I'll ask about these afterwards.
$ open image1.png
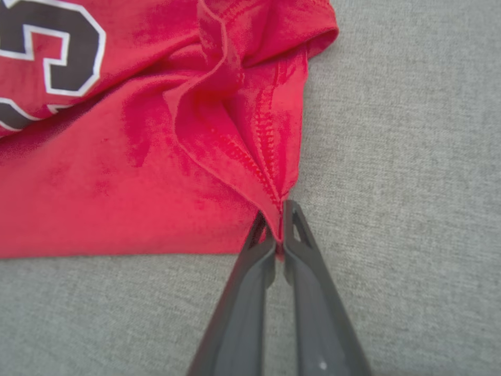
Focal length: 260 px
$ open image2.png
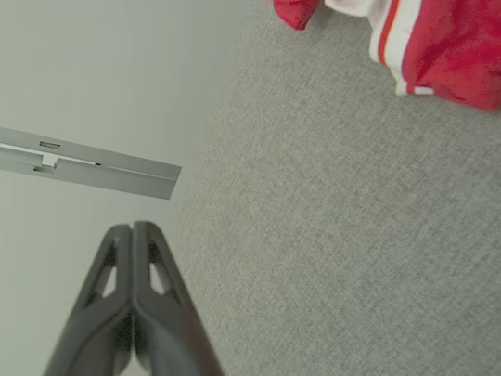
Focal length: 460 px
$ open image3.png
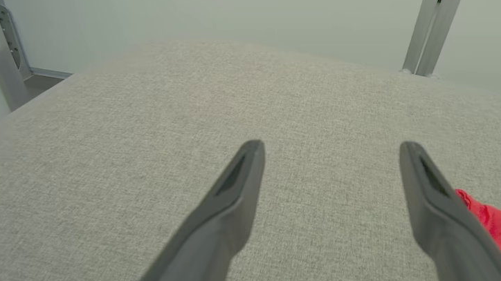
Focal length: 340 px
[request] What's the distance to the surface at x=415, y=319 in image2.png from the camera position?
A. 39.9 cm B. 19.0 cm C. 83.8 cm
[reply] B
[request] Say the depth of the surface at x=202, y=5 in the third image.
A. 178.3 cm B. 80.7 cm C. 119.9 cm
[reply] B
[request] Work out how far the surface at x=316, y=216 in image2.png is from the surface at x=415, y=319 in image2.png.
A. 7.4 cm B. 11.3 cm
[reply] A
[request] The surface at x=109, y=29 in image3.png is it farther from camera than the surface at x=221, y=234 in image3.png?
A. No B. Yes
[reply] B
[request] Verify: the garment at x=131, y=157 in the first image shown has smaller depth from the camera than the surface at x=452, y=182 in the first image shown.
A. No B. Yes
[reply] A
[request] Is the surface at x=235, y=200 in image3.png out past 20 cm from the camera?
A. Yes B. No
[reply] B
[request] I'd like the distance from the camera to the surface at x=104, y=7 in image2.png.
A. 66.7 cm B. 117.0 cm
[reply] A
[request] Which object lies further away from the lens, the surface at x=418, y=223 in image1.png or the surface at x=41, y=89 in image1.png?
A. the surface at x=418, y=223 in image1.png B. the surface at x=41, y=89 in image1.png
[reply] B
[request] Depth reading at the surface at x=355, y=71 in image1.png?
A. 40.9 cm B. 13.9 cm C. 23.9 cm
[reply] B
